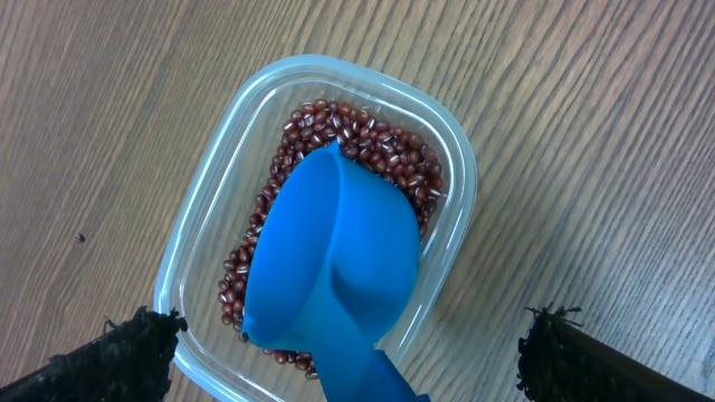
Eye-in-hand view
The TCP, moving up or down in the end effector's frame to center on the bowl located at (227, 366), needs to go 71 mm down.
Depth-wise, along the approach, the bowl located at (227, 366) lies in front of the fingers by 50 mm.
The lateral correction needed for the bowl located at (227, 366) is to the left.
